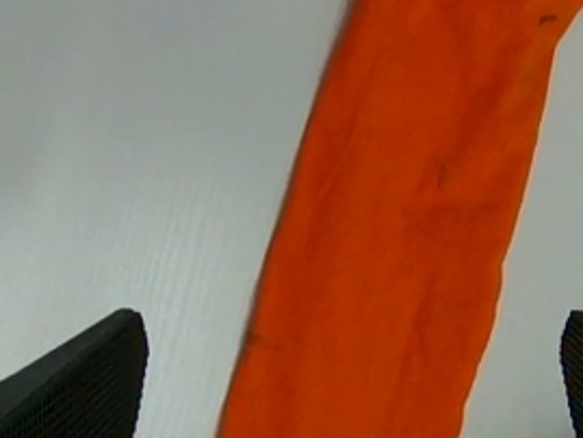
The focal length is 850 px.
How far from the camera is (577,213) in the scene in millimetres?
511

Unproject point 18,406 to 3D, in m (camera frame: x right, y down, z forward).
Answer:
(-0.031, 0.022, 0.101)

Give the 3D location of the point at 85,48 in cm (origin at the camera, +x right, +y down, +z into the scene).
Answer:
(-8.2, -6.8, 35.1)

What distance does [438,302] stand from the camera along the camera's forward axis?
44.9cm

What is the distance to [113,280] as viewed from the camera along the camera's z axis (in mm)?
369

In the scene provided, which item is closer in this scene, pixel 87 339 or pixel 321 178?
pixel 87 339

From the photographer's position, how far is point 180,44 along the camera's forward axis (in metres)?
0.370

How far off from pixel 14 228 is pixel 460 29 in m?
0.236

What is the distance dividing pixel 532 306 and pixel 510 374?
0.139 ft

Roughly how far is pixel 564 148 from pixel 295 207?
0.619 ft

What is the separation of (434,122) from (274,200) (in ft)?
0.315

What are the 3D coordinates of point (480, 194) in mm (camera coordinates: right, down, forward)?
(102, -13, 451)

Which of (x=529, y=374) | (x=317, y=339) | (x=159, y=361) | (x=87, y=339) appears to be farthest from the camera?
(x=529, y=374)

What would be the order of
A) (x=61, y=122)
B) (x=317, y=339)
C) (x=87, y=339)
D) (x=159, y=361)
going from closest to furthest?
(x=87, y=339)
(x=61, y=122)
(x=159, y=361)
(x=317, y=339)

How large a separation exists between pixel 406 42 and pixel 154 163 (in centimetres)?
13.9

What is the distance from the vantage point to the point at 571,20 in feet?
1.519

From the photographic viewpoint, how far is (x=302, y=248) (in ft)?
1.343

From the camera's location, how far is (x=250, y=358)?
40.5 centimetres

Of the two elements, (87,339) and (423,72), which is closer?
(87,339)

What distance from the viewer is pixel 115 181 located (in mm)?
364

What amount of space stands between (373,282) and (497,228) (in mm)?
80

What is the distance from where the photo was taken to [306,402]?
41.8cm
